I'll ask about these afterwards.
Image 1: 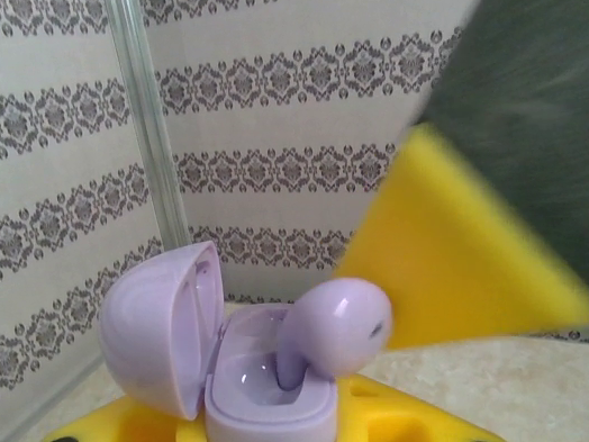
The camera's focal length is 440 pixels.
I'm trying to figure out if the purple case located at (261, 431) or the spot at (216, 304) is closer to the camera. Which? The purple case located at (261, 431).
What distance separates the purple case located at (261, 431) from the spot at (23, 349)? 60.1 cm.
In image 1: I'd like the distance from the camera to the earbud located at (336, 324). 6.5 cm.
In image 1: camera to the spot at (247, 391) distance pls 6.5 cm.
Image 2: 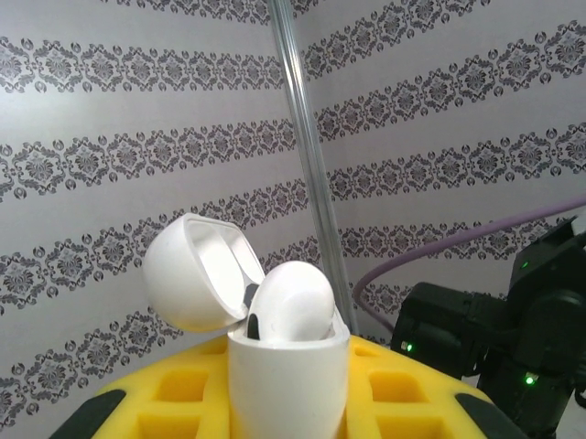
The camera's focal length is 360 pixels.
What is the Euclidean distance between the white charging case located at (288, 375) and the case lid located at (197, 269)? 2.2 cm.
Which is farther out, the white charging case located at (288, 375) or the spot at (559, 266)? The spot at (559, 266).
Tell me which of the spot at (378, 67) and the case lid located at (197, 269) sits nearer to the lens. The case lid located at (197, 269).
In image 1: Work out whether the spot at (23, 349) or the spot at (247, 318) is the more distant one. The spot at (23, 349).
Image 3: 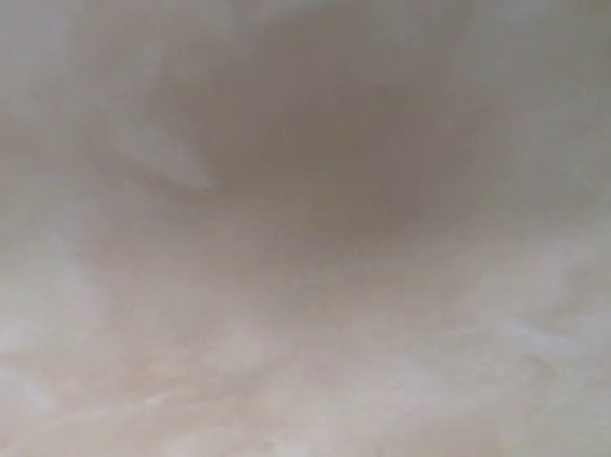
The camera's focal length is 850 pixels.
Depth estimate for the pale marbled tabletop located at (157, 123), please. 14.2 cm.
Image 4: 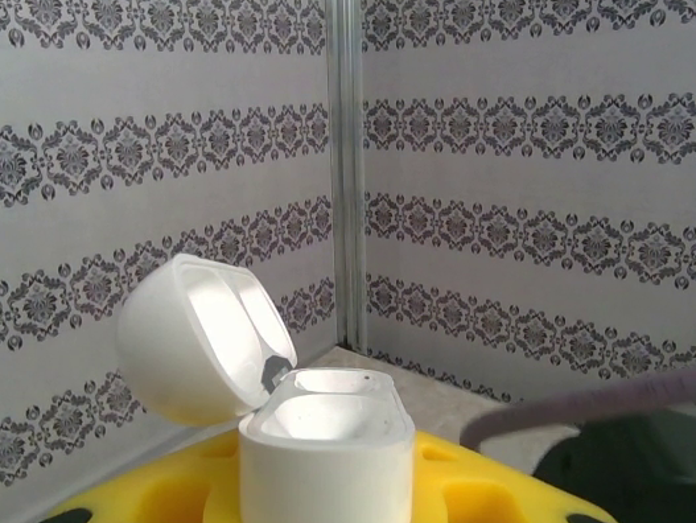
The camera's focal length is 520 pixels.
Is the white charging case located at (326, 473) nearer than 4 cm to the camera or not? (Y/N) N.
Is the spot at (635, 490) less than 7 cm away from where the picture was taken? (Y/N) N.
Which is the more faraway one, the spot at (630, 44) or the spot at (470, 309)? The spot at (470, 309).
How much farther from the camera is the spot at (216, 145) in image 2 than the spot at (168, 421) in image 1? 60.0 cm.
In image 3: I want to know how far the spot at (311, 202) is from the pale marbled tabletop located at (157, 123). 2.9 cm.
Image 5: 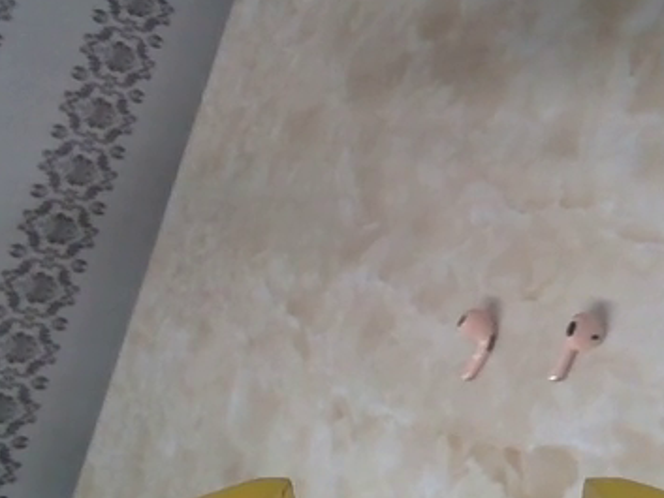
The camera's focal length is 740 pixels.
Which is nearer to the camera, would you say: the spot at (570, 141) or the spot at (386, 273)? The spot at (570, 141).
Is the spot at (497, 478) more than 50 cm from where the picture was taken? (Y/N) N.
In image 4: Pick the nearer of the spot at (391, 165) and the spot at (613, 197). The spot at (613, 197).
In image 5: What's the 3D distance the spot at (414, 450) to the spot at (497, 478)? 5.6 cm.
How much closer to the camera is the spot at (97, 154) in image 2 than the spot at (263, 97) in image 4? 14.2 cm.
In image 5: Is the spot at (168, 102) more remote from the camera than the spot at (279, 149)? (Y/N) Y.
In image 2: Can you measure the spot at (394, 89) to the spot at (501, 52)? 17.8 cm.
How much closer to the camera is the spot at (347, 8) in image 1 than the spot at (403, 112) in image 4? 16.1 cm.
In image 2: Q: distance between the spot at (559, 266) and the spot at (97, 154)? 55.5 cm.
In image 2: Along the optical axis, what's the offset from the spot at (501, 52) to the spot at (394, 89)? 12.8 cm.
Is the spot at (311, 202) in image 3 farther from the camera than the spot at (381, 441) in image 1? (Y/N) Y.
